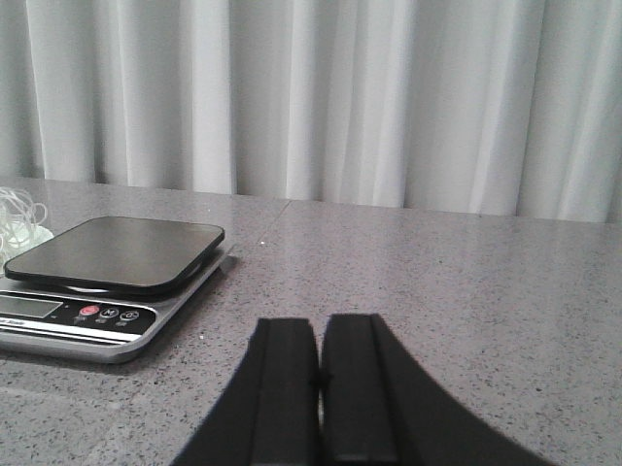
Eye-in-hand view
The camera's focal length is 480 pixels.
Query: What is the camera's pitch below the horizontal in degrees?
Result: 19 deg
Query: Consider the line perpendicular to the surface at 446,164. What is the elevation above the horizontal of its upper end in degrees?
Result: 0 deg
